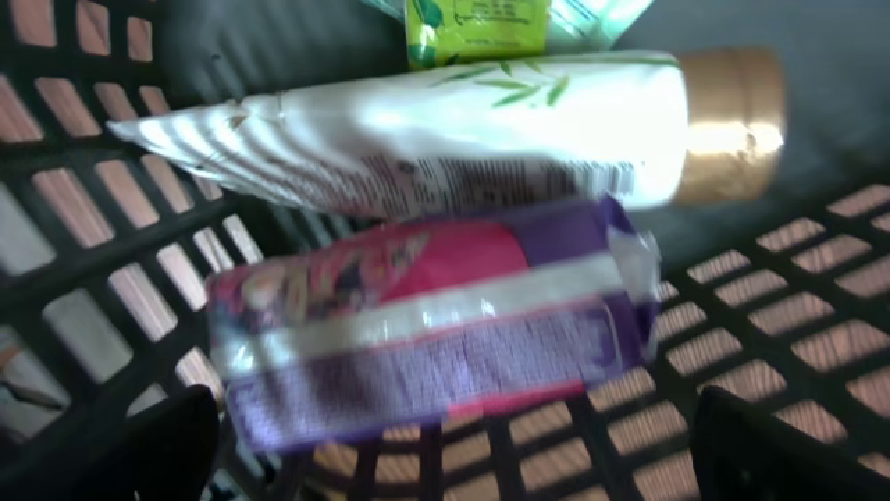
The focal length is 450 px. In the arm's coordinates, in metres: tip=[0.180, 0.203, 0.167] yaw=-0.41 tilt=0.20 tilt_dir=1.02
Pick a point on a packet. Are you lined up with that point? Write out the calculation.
Packet: pixel (442, 319)
Going straight down, the gripper lands at: (440, 362)
Offset right in the image ≈ 0.000 m
Offset up in the image ≈ 0.012 m
Image right, in the arm's axes = (cos(yaw), sin(yaw)) = (cos(-0.41), sin(-0.41)) = (0.917, -0.399)
Image up, in the arm's axes = (-sin(yaw), cos(yaw)) = (0.399, 0.917)
Move = offset right × image right + offset up × image up = 0.000 × (0.917, -0.399) + 0.012 × (0.399, 0.917) = (0.005, 0.011) m
Goal = tip + move = (0.180, 0.203) + (0.005, 0.011) = (0.185, 0.214) m
Distance to move = √(0.005² + 0.011²) = 0.012 m
Lined up (within 0.02 m)? 0.012 < 0.02, so yes
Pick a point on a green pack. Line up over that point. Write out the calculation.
Green pack: pixel (462, 29)
Going straight down, the gripper lands at: (440, 362)
Offset right in the image ≈ 0.008 m
Offset up in the image ≈ 0.092 m
Image right, in the arm's axes = (cos(yaw), sin(yaw)) = (cos(-0.41), sin(-0.41)) = (0.917, -0.399)
Image up, in the arm's axes = (-sin(yaw), cos(yaw)) = (0.399, 0.917)
Move = offset right × image right + offset up × image up = 0.008 × (0.917, -0.399) + 0.092 × (0.399, 0.917) = (0.044, 0.081) m
Goal = tip + move = (0.180, 0.203) + (0.044, 0.081) = (0.224, 0.284) m
Distance to move = √(0.044² + 0.081²) = 0.092 m
Lined up before moving (within 0.02 m)? 0.092 ≥ 0.02, so no
